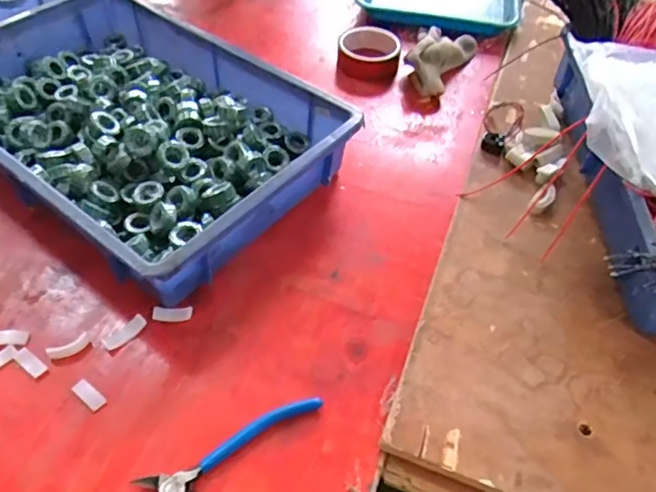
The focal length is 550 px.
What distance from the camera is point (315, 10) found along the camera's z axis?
864mm

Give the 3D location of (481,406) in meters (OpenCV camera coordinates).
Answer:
(0.126, 0.132, 0.447)

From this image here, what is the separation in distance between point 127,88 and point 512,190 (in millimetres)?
451

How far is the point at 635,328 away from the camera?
1.647 ft

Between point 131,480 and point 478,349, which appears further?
point 478,349

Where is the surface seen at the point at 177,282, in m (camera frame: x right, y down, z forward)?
(-0.133, 0.032, 0.483)

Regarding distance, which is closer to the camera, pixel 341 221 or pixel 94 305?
pixel 94 305

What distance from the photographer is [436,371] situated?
1.514 ft

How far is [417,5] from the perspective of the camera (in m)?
0.990

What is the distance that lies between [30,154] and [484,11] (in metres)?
0.719

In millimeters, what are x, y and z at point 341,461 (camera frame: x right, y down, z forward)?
(10, 168, 424)

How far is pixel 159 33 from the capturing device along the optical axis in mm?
701

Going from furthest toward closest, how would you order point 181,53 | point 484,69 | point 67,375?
point 484,69 → point 181,53 → point 67,375

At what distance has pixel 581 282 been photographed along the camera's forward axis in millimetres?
539

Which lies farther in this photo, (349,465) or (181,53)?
(181,53)

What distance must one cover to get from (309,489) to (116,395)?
173 mm

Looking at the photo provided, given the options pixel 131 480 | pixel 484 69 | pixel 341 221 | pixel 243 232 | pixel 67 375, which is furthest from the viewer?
pixel 484 69

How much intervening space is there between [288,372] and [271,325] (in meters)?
0.049

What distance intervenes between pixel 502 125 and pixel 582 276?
8.93 inches

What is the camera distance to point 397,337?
1.639 ft

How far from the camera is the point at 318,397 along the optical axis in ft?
1.495

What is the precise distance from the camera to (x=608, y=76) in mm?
555

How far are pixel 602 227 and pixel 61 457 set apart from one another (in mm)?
537
